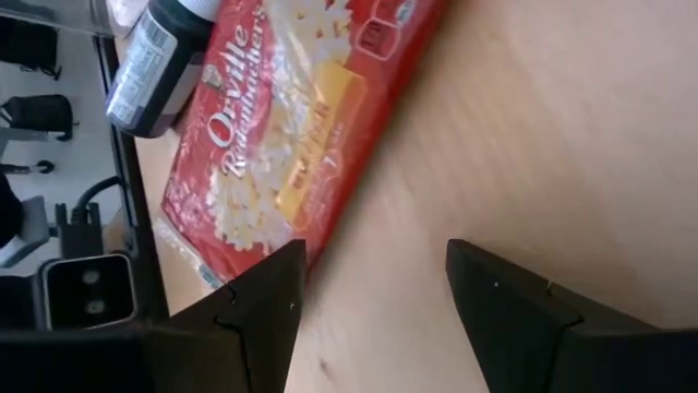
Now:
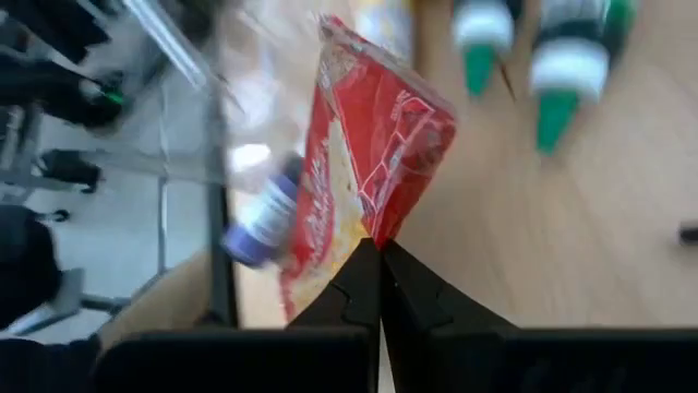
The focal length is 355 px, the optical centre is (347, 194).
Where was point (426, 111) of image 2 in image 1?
moved
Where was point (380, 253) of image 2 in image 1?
on the gripper
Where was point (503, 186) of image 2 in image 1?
out of view
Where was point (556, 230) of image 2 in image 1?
out of view
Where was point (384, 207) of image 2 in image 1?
moved
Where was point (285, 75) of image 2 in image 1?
out of view
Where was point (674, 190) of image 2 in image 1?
out of view
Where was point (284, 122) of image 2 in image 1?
out of view
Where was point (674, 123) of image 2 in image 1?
out of view
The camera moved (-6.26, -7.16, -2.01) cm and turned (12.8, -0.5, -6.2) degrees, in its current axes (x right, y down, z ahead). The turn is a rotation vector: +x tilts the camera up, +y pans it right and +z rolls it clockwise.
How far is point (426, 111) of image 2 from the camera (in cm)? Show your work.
Match in image 1: it moved, so can't triangulate
Depth by eye ≈ 9.2 cm
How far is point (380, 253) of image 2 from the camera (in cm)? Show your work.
Match in image 1: it moves with the camera, so can't triangulate
Depth by eye ≈ 9.3 cm
